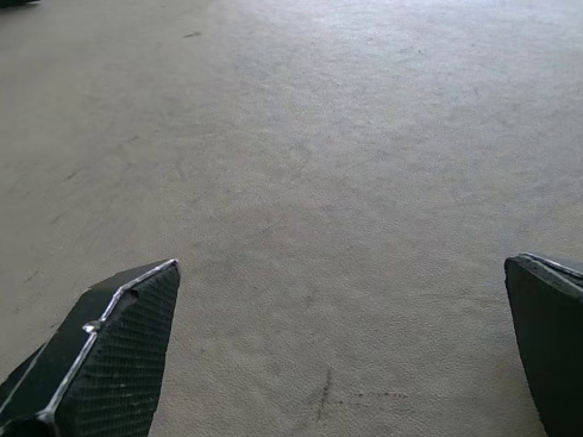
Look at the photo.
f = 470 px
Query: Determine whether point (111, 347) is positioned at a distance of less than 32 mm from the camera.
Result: no
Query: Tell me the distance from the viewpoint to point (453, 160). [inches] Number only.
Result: 5.6
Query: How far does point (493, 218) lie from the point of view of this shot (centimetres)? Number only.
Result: 12.3
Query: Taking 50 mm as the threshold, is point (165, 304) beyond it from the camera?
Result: yes
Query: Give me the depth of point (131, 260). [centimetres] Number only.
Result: 12.8
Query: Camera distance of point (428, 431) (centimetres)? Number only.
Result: 8.7
